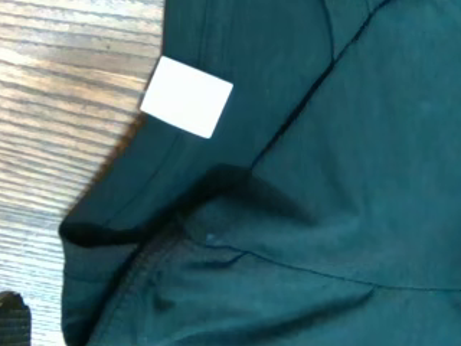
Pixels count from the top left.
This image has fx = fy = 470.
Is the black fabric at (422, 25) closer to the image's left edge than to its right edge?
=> No
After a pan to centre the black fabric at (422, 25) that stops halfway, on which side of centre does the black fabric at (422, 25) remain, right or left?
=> Right
